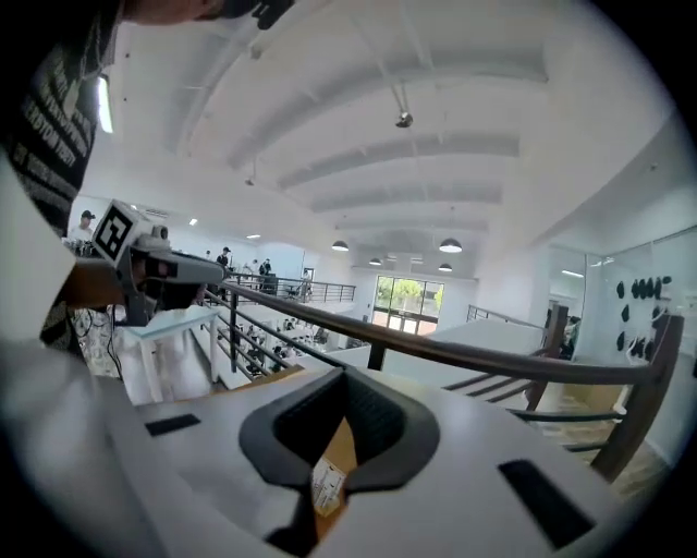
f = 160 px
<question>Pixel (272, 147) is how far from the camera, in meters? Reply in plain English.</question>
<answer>Estimated at 2.65 m.</answer>
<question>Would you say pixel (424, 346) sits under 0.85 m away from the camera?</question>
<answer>yes</answer>
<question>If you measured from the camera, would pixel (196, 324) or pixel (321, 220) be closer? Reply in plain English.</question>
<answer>Pixel (196, 324).</answer>
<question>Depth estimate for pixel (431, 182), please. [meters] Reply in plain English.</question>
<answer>Estimated at 3.24 m.</answer>
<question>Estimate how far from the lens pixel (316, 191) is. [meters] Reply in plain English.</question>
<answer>That's 4.41 m.</answer>
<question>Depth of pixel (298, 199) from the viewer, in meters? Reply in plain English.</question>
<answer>Around 5.03 m.</answer>
